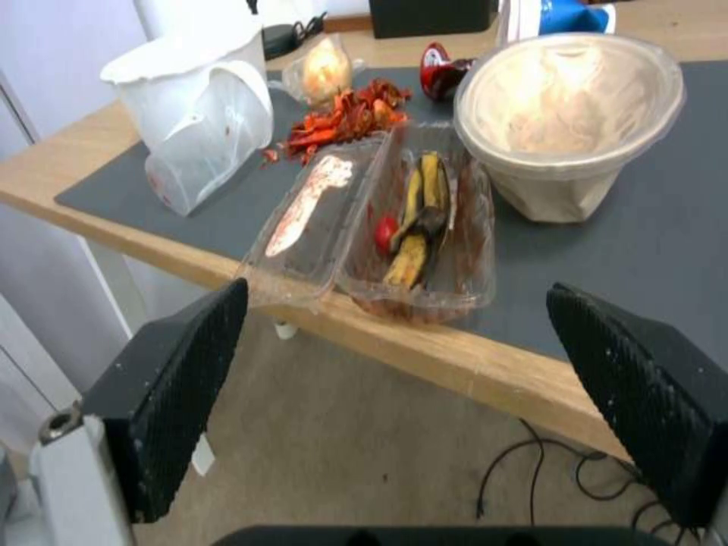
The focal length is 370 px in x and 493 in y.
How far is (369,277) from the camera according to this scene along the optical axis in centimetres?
26.6

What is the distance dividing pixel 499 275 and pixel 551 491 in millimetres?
794

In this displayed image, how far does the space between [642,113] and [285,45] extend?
0.680m

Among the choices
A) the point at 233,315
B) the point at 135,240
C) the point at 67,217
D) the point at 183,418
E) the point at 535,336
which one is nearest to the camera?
the point at 183,418

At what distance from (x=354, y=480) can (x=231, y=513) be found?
1.094 feet

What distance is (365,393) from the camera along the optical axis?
1.122 meters

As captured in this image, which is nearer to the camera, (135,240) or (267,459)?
(135,240)

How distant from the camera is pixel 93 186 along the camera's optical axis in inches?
20.59

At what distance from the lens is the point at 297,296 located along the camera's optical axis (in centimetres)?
26.4

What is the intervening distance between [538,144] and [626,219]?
87 millimetres

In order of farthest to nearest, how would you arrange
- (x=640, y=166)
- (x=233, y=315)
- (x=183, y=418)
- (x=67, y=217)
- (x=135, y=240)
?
(x=67, y=217) > (x=135, y=240) > (x=640, y=166) > (x=233, y=315) > (x=183, y=418)

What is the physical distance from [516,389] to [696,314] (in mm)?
112

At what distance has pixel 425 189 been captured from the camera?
29.7 cm

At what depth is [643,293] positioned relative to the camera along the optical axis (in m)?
0.227

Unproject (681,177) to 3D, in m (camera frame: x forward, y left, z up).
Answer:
(0.293, -0.257, 0.059)

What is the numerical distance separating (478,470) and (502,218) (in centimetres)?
76.6

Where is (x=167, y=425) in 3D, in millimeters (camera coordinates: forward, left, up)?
(76, 41, -23)

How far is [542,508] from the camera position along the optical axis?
2.756ft

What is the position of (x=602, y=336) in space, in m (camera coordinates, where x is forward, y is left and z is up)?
(0.092, -0.060, -0.012)

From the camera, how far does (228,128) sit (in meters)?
0.413

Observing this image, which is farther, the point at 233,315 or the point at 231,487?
the point at 231,487

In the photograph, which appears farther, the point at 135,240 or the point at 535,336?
the point at 135,240

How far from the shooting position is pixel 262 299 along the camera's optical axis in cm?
27.2
